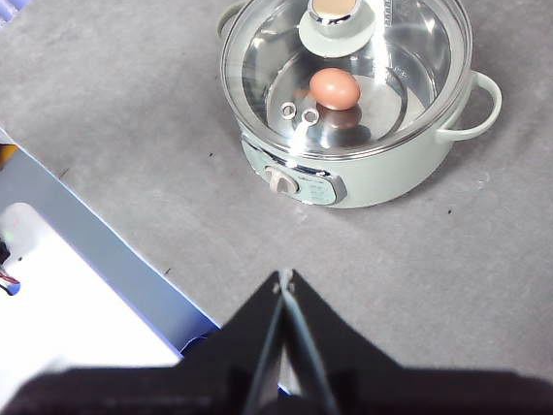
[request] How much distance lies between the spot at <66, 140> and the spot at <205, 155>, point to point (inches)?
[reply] 8.5 in
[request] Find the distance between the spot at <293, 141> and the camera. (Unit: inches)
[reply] 15.8 in
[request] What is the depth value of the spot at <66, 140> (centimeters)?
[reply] 63.3 cm
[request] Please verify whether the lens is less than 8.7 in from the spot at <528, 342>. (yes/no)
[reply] no
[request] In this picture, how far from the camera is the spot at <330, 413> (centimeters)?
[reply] 7.4 cm
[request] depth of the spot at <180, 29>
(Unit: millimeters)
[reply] 671 mm
